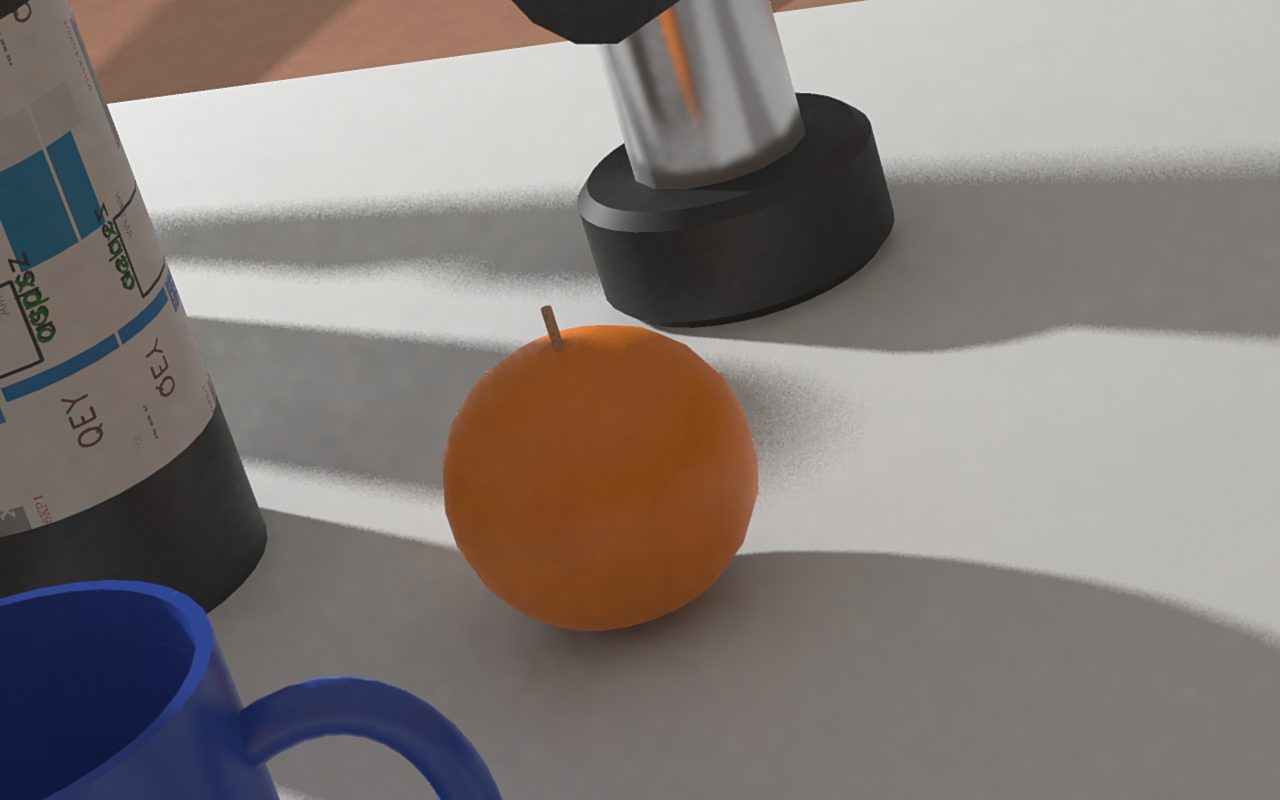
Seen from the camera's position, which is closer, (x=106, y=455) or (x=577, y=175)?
(x=106, y=455)

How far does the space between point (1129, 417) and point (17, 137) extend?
263mm

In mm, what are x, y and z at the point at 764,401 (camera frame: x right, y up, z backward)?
(31, 0, -742)

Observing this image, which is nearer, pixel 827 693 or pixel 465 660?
pixel 827 693

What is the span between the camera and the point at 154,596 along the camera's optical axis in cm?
50.9

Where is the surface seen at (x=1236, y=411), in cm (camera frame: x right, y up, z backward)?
(13.6, -0.3, -66.9)

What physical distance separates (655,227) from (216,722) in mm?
325

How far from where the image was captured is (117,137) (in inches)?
27.87

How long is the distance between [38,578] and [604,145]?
30.3 centimetres

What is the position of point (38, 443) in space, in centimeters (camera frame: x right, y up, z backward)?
(-14.1, -1.0, -68.9)

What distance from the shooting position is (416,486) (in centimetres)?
75.5

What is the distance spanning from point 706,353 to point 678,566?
15.6cm

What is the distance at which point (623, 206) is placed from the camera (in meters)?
0.792

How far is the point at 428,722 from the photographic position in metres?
0.492

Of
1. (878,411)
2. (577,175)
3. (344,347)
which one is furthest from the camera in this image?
(577,175)

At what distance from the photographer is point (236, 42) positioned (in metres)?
4.108

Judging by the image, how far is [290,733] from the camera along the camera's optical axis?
0.489 metres

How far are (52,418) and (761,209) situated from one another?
19.7cm

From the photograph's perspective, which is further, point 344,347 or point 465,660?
point 344,347

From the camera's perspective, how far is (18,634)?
0.525 metres

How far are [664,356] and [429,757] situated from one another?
166 mm

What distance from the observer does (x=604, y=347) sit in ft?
2.093

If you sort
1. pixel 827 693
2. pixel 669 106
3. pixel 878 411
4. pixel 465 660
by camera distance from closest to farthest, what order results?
pixel 827 693
pixel 465 660
pixel 878 411
pixel 669 106
